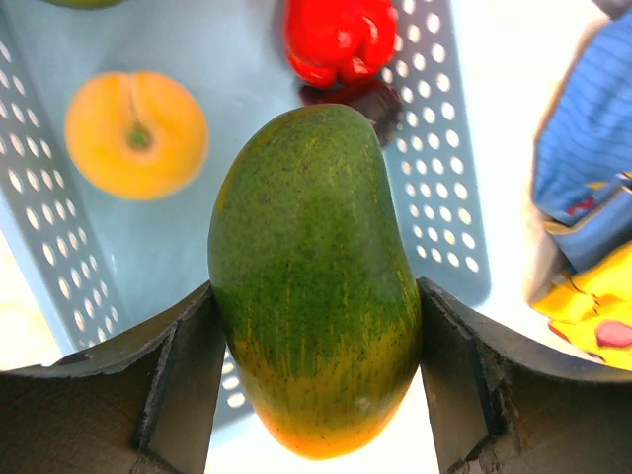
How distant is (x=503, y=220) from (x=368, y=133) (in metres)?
0.25

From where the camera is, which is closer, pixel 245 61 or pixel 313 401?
pixel 313 401

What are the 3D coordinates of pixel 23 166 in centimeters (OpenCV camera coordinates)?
(-11.9, -2.9, 15.3)

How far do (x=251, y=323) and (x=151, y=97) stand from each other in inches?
4.87

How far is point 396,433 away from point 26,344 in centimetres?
22.1

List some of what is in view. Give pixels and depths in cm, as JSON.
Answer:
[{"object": "light blue basket", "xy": [227, 79], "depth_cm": 22.5}, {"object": "orange fruit", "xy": [135, 133], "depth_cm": 16.7}]

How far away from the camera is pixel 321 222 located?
9.7cm

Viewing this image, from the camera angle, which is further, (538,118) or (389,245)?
(538,118)

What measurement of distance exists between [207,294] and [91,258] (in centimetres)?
11.4

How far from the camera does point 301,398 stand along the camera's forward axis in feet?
0.32

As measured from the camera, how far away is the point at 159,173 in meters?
0.18

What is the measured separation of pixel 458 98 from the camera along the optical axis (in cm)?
19.6

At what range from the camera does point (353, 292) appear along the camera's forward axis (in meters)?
0.10

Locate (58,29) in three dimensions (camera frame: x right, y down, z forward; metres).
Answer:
(-0.133, -0.106, 0.193)

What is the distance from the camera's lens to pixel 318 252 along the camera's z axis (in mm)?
95

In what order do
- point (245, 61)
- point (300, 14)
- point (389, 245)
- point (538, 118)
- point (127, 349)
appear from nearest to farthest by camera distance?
point (127, 349) < point (389, 245) < point (300, 14) < point (245, 61) < point (538, 118)

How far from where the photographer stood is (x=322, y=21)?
19.6cm

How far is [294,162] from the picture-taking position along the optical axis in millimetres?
101
